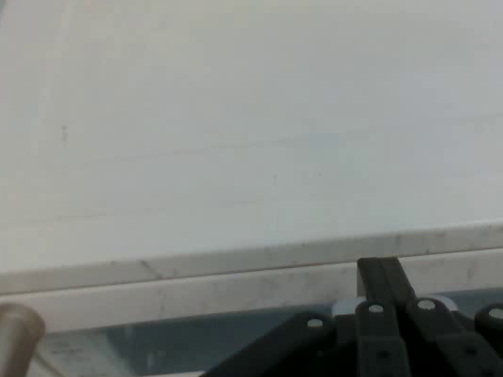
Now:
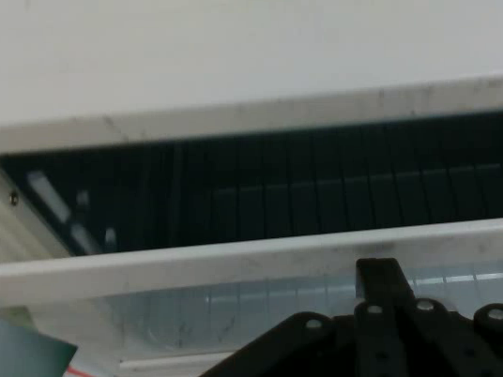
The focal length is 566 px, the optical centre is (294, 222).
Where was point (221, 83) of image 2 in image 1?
[245, 239]
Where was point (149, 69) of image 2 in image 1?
[179, 223]
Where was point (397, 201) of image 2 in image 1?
hidden
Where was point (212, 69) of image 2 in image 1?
[237, 224]
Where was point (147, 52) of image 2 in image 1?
[177, 205]
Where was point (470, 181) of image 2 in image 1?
hidden
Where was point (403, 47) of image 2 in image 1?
[413, 204]
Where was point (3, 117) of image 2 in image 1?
[42, 272]
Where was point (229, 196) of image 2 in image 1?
hidden
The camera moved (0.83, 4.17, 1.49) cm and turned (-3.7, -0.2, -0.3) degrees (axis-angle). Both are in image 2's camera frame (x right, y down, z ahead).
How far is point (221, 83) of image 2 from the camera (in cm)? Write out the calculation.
Same point in image 1: (245, 239)
Lens distortion: small
Corrected for the turn = (245, 239) rotated by (3.7, 0.2, 0.3) degrees = (247, 202)
Shift in y = 202 - 83 = 119 px
Pixels from centre = 202 - 222 = -20 px
Depth = (focal length · move down - pixels from centre · move ahead) / shift = (566 · 4.17 - (-20) · 1.49) / 119 = (2360.22 - (-29.8)) / 119 = 2390.02 / 119 = 20.1 cm
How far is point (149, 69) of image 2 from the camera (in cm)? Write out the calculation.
Same point in image 1: (179, 223)
Lens distortion: small
Corrected for the turn = (179, 223) rotated by (3.7, 0.2, 0.3) degrees = (181, 186)
Shift in y = 186 - 69 = 117 px
Pixels from centre = 186 - 222 = -36 px
Depth = (focal length · move down - pixels from centre · move ahead) / shift = (566 · 4.17 - (-36) · 1.49) / 117 = (2360.22 - (-53.64)) / 117 = 2413.86 / 117 = 20.6 cm
